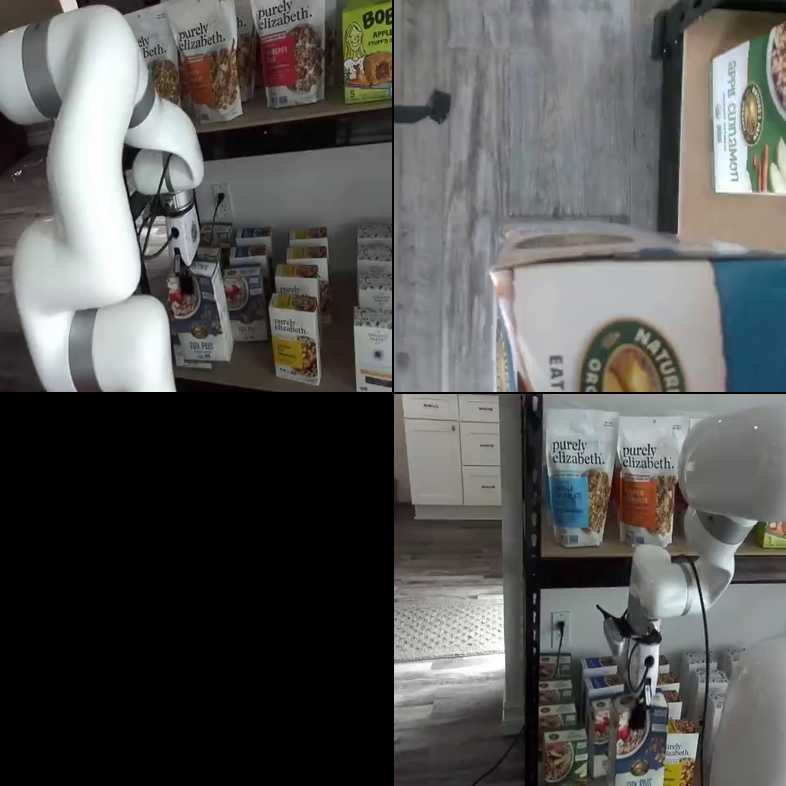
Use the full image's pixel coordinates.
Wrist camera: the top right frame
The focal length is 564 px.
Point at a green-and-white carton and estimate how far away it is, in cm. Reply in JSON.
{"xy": [757, 114], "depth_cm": 44.3}
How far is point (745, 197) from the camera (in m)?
0.536
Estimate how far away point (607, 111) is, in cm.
61.5
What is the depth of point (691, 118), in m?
0.537
